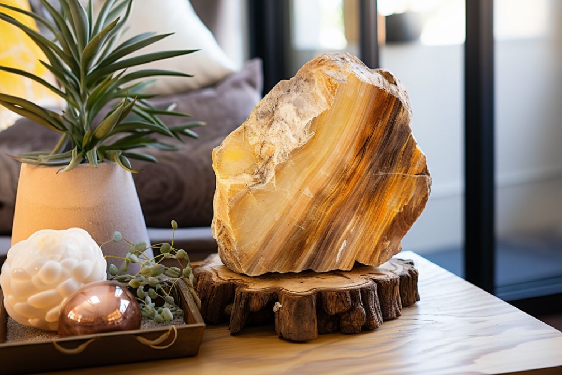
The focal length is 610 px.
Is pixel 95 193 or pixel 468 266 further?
pixel 468 266

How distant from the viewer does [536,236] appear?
1.67 m

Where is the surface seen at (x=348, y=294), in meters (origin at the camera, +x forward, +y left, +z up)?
(0.81, -0.09, -0.14)

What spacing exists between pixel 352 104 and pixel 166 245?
323 mm

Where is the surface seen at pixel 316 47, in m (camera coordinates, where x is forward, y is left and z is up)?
(2.33, -0.13, 0.53)

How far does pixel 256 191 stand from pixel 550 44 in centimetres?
112

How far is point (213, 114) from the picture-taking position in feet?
5.66

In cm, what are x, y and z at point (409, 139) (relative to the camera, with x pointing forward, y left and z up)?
(87, -18, 7)

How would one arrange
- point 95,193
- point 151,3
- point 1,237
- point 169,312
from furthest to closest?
point 151,3, point 1,237, point 95,193, point 169,312

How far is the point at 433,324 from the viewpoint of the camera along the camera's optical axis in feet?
2.78

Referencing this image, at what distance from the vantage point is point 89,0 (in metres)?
1.03

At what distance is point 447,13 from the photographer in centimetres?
180

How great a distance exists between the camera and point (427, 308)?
91cm

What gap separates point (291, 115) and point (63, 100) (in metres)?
1.32

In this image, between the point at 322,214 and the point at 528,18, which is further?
the point at 528,18

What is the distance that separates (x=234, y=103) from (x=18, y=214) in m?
0.89

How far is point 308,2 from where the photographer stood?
2.36 m

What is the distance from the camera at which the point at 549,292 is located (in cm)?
168

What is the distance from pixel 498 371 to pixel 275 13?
87.5 inches

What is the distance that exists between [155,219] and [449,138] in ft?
3.32

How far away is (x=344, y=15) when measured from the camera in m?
2.07

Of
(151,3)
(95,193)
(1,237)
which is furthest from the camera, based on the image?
(151,3)
